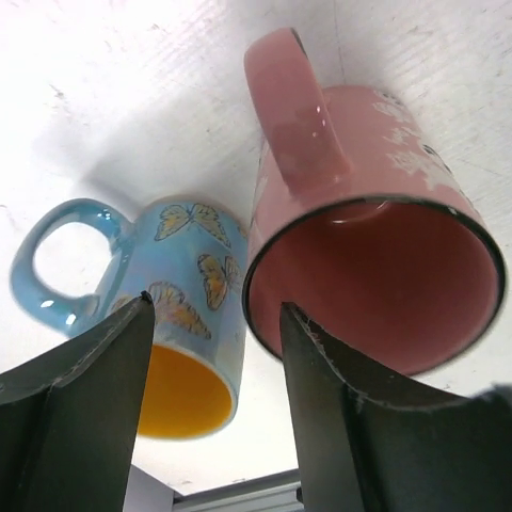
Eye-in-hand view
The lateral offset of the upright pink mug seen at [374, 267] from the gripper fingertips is 77mm to the right.
